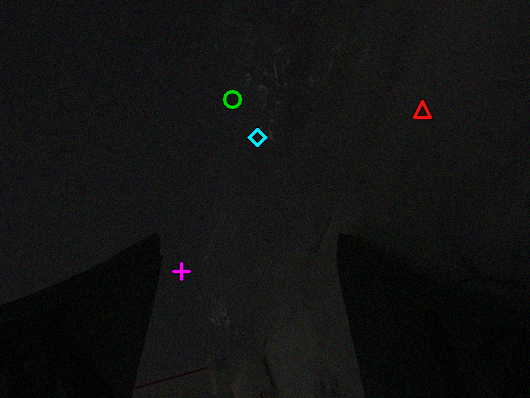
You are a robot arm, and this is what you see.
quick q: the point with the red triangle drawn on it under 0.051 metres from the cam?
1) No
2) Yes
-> 1
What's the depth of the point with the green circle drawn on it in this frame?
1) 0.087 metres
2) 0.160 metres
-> 2
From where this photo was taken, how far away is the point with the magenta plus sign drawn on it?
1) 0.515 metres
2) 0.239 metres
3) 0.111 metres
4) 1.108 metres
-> 2
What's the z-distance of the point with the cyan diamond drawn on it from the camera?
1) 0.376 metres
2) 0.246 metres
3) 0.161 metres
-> 3
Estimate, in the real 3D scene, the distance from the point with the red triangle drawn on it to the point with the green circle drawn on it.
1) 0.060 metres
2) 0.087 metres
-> 2
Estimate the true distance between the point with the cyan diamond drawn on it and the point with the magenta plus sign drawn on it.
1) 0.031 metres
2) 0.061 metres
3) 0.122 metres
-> 3
